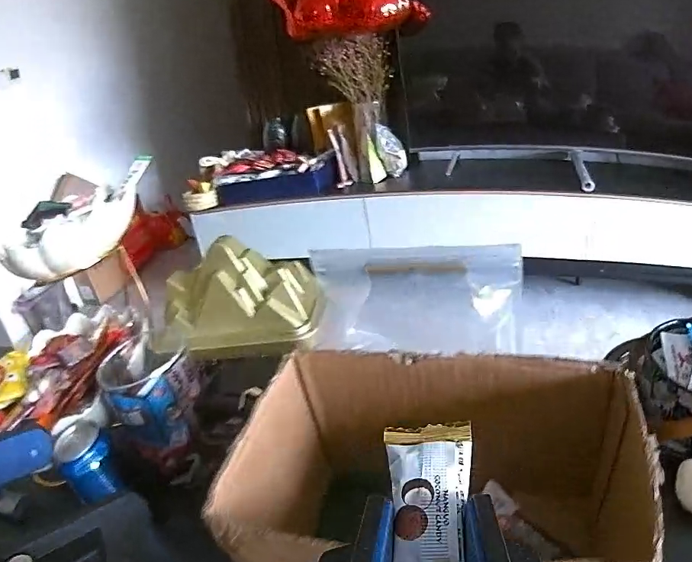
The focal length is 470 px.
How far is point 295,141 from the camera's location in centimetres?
168.7

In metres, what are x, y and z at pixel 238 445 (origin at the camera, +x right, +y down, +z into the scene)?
(-0.066, 0.094, 0.262)

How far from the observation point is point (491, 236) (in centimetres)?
129.7

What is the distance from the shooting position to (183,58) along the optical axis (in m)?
2.90

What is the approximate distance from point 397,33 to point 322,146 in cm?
46.1

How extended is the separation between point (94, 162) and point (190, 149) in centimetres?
82.7

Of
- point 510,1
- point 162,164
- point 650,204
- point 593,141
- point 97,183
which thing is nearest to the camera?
point 650,204

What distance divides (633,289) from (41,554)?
163.0cm

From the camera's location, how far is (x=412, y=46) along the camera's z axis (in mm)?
1391

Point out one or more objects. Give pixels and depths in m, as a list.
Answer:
- open cardboard box [639,460]: 0.202 m

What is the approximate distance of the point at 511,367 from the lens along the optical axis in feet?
0.93

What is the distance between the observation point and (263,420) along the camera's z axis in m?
0.29

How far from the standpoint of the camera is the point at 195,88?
3.05 m

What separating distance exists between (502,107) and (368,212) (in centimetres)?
56.0

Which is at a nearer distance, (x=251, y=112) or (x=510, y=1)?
(x=510, y=1)

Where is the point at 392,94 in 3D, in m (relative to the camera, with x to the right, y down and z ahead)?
(0.130, -0.625, 1.479)

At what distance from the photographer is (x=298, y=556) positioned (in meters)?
0.20

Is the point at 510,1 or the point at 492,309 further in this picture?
the point at 510,1
